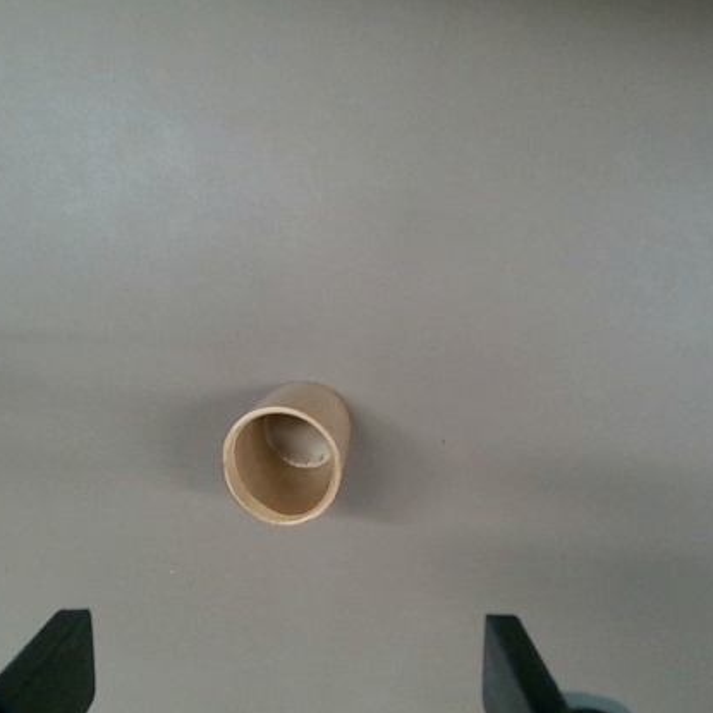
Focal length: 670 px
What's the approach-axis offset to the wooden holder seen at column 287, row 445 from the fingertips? 38.5 cm or so.
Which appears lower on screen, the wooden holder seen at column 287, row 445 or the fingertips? The fingertips are lower in the image.
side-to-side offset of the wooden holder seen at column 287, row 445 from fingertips Looks like 2.8 cm to the left.
